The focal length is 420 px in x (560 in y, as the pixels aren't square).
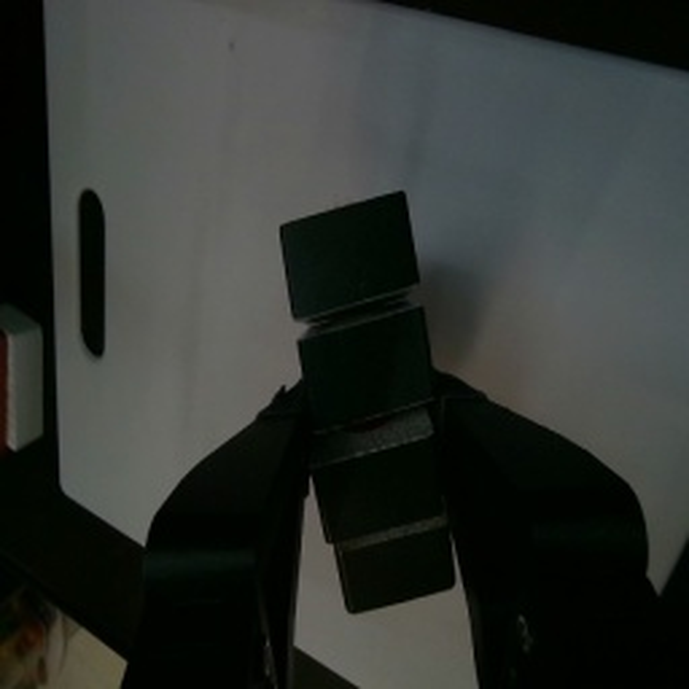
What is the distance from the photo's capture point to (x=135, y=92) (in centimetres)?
23.4

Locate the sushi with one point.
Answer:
[356,324]

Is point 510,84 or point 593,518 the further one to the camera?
point 510,84

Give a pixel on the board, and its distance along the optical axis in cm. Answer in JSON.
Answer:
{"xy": [539, 270], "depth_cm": 17.9}

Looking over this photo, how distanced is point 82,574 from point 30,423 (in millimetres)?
103

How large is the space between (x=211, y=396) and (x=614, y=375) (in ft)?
0.70

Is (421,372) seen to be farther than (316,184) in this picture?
No

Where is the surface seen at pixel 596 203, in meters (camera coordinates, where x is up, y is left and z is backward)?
(0.043, -0.099, -0.167)

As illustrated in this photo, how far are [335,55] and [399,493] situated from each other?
153 mm

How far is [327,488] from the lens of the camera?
11.2 centimetres

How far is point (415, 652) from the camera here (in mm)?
239

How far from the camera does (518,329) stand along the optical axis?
18.6 cm

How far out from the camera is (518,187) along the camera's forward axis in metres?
0.18

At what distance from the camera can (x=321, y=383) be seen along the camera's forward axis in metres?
0.11

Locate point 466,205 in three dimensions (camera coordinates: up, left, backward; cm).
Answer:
(4.6, -5.2, -18.4)

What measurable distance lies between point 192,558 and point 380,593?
0.204ft

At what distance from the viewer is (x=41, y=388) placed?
0.31 m

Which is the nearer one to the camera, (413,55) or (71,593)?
(413,55)

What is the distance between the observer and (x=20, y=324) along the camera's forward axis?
0.960 feet
